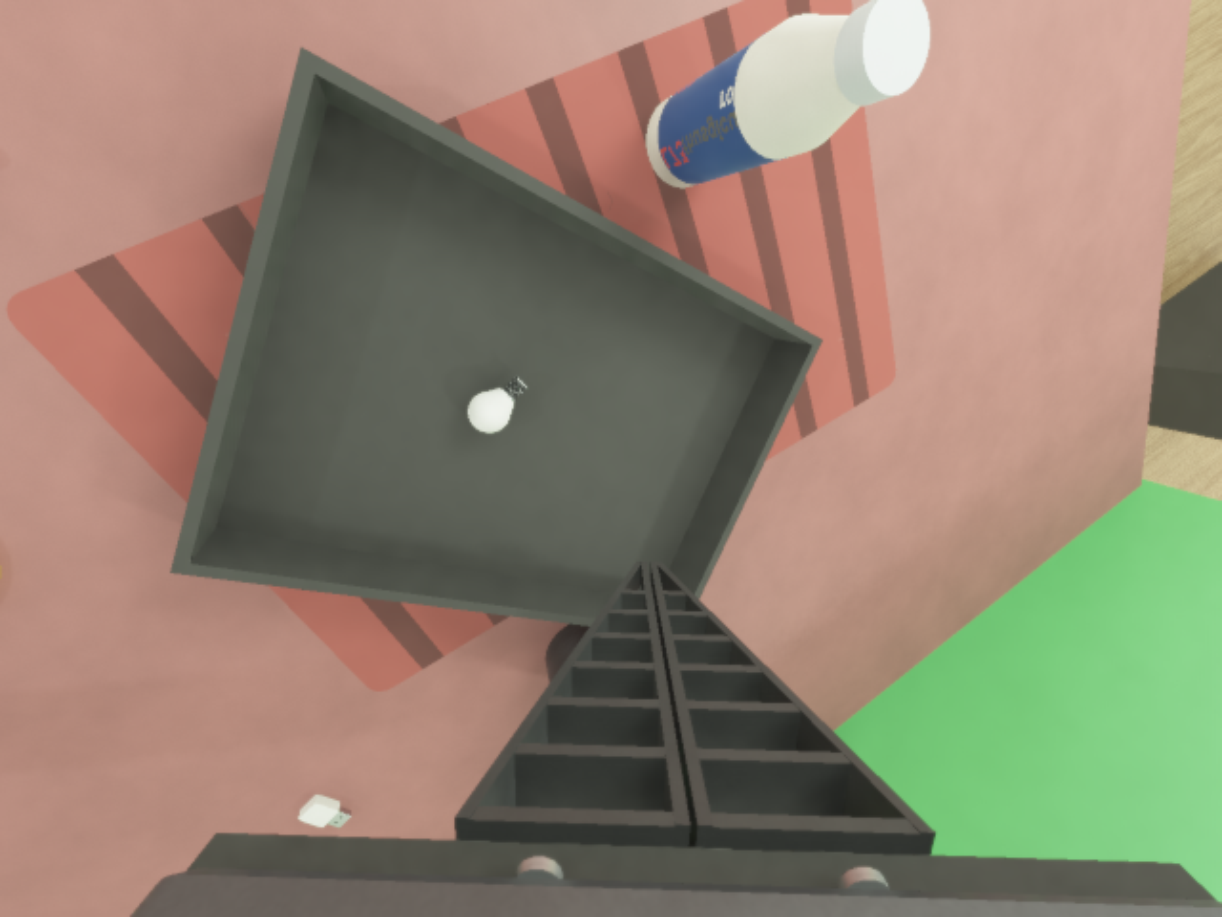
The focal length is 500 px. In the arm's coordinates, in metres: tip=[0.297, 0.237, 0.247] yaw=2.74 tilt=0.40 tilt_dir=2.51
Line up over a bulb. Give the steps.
Bulb: at (495, 405)
Going straight down, the gripper lands at: (512, 405)
Error right in the image ≈ -0.014 m
Error up in the image ≈ 0.006 m
Image right, in the arm's axes = (cos(yaw), sin(yaw)) = (cos(2.74), sin(2.74)) = (-0.920, 0.391)
Image up, in the arm's axes = (-sin(yaw), cos(yaw)) = (-0.391, -0.920)
Move = error right × image right + error up × image up = -0.014 × (-0.920, 0.391) + 0.006 × (-0.391, -0.920) = (0.011, -0.011) m
New position = tip + move = (0.297, 0.237) + (0.011, -0.011) = (0.308, 0.226) m
Length of the move = √(0.011² + (-0.011)²) = 0.016 m
Lined up before moving (within 0.02 m)? 0.016 < 0.02, so yes
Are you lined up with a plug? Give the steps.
Plug: at (325, 812)
Going straight down, the gripper lands at: (512, 405)
Error right in the image ≈ -0.149 m
Error up in the image ≈ -0.287 m
Image right, in the arm's axes = (cos(yaw), sin(yaw)) = (cos(2.74), sin(2.74)) = (-0.920, 0.391)
Image up, in the arm's axes = (-sin(yaw), cos(yaw)) = (-0.391, -0.920)
Move = error right × image right + error up × image up = -0.149 × (-0.920, 0.391) + (-0.287) × (-0.391, -0.920) = (0.249, 0.206) m
New position = tip + move = (0.297, 0.237) + (0.249, 0.206) = (0.546, 0.443) m
Length of the move = √(0.249² + 0.206²) = 0.323 m
Lined up (within 0.02 m)? 0.323 ≥ 0.02, so no
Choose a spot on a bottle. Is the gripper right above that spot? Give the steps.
Bottle: at (787, 90)
Going straight down, the gripper lands at: (512, 405)
Error right in the image ≈ 0.093 m
Error up in the image ≈ 0.148 m
Image right, in the arm's axes = (cos(yaw), sin(yaw)) = (cos(2.74), sin(2.74)) = (-0.920, 0.391)
Image up, in the arm's axes = (-sin(yaw), cos(yaw)) = (-0.391, -0.920)
Move = error right × image right + error up × image up = 0.093 × (-0.920, 0.391) + 0.148 × (-0.391, -0.920) = (-0.143, -0.100) m
New position = tip + move = (0.297, 0.237) + (-0.143, -0.100) = (0.154, 0.137) m
Length of the move = √((-0.143)² + (-0.100)²) = 0.174 m
Lined up (within 0.02 m)? 0.174 ≥ 0.02, so no
